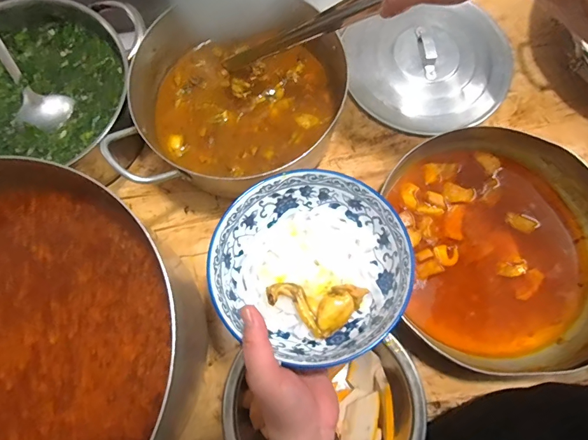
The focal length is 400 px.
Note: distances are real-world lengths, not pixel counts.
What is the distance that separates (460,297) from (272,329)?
25.9cm

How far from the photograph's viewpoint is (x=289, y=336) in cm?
36.4

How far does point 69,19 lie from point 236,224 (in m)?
0.421

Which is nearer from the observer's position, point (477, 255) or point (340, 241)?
point (340, 241)

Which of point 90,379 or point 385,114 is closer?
point 90,379

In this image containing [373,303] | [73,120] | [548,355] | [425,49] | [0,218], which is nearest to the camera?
[373,303]

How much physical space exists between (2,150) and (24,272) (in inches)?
7.72

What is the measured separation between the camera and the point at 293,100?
0.528 m

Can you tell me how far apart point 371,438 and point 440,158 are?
364 millimetres

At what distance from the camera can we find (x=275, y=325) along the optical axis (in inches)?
14.49

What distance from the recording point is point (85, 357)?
376 millimetres

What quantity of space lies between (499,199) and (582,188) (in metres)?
0.095

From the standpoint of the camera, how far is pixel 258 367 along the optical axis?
11.63 inches

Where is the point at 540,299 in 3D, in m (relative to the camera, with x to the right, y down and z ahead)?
(0.303, 0.097, 0.488)

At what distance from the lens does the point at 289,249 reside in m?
0.381

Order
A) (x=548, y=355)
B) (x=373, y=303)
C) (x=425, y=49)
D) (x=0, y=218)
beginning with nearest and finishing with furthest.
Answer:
(x=373, y=303) → (x=0, y=218) → (x=548, y=355) → (x=425, y=49)

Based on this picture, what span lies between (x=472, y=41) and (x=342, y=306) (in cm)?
49.3

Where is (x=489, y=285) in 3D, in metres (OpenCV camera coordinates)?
(0.243, 0.081, 0.496)

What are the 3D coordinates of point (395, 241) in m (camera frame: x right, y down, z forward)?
(0.091, 0.019, 0.357)

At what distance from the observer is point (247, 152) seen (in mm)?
514

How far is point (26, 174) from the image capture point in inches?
15.11

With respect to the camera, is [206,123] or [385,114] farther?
[385,114]

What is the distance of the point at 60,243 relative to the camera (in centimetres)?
40.7
